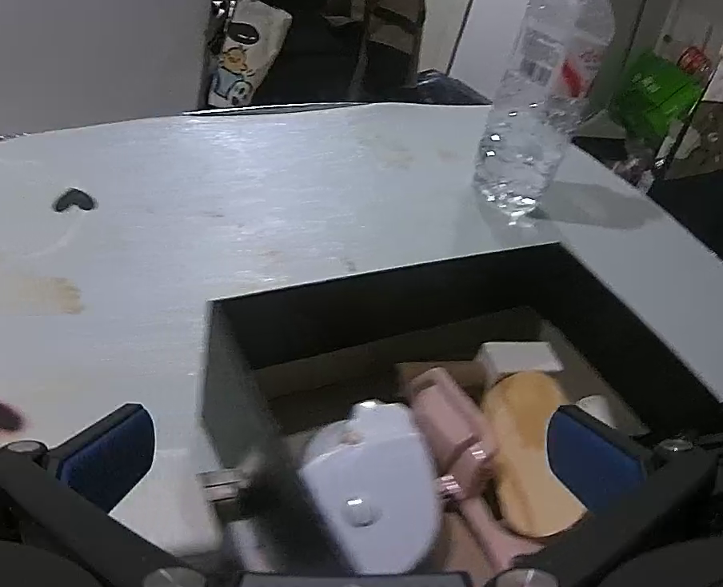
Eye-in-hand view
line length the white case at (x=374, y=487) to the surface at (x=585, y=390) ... 152 mm.
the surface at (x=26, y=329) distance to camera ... 258 mm.
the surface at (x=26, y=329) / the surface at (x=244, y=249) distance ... 137 mm.
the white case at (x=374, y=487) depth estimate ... 192 mm.
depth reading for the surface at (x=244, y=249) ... 349 mm.
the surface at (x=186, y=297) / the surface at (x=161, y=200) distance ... 93 mm.
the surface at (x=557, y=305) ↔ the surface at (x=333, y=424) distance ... 140 mm.
